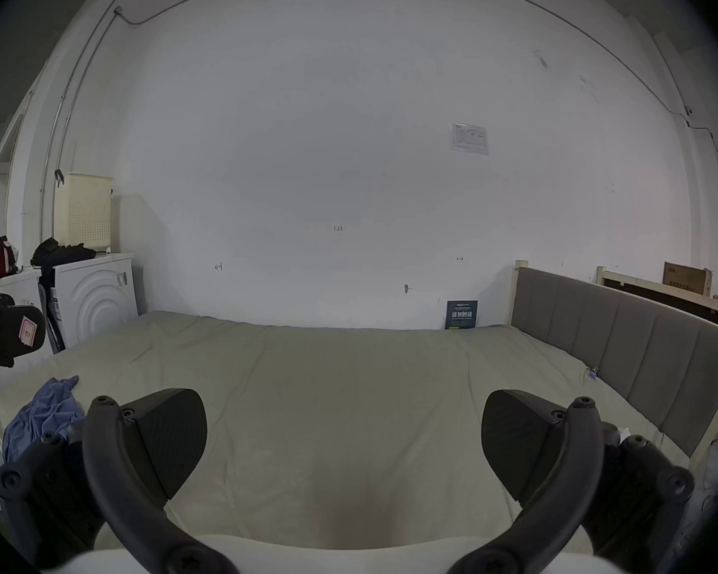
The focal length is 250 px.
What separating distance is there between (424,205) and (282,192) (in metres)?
0.692

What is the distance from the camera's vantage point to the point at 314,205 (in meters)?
1.123

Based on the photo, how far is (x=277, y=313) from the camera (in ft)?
3.974

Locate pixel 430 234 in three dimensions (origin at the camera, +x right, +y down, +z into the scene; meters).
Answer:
(0.349, -0.254, 1.153)

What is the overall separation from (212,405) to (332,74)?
1528mm

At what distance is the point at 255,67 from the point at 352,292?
4.646 ft

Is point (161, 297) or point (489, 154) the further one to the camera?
point (161, 297)

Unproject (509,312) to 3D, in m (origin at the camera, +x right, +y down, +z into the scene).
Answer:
(0.818, 0.146, 1.191)

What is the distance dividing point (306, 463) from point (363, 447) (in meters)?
0.122

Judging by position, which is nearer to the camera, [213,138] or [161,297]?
[213,138]

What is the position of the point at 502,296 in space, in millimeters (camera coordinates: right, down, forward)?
(790, 58, 1215)

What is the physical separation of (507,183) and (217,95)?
171.5cm

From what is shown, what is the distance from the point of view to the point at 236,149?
105.7 centimetres

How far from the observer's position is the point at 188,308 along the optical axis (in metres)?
1.208

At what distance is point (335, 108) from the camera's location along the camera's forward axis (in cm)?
102.6

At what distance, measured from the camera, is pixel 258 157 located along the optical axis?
107.1cm

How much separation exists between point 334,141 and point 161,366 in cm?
119.9

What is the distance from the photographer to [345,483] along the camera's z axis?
35.4 centimetres

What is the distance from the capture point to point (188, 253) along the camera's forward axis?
45.48 inches

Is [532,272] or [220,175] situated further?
[220,175]

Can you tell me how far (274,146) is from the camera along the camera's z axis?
1061 mm
